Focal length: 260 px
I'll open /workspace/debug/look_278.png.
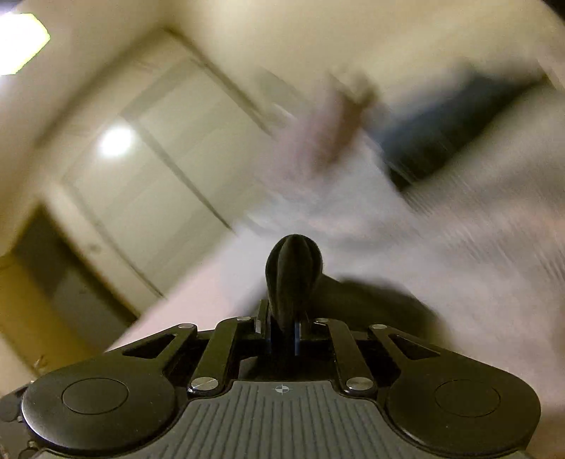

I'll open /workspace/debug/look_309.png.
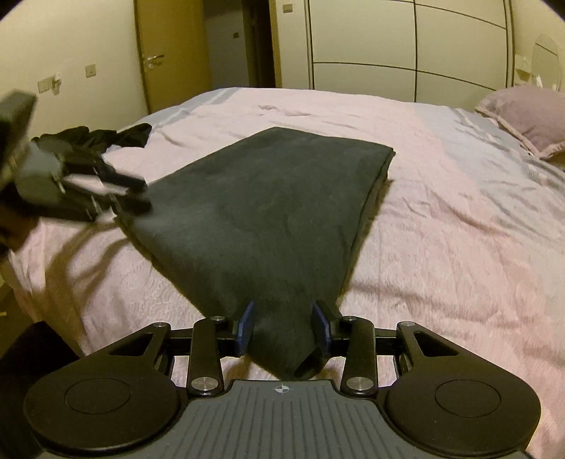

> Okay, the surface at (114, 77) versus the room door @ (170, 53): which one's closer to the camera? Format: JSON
{"estimate": "surface at (114, 77)"}
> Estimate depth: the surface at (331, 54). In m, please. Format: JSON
{"estimate_m": 1.55}
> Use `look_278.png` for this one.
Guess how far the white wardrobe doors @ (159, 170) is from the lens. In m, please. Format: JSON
{"estimate_m": 1.90}
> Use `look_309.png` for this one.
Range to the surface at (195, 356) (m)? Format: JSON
{"estimate_m": 0.07}
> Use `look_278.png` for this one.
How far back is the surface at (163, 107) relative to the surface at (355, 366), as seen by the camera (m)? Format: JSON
{"estimate_m": 1.79}
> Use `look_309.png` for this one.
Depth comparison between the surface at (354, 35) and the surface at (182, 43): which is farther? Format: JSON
{"estimate": "surface at (182, 43)"}
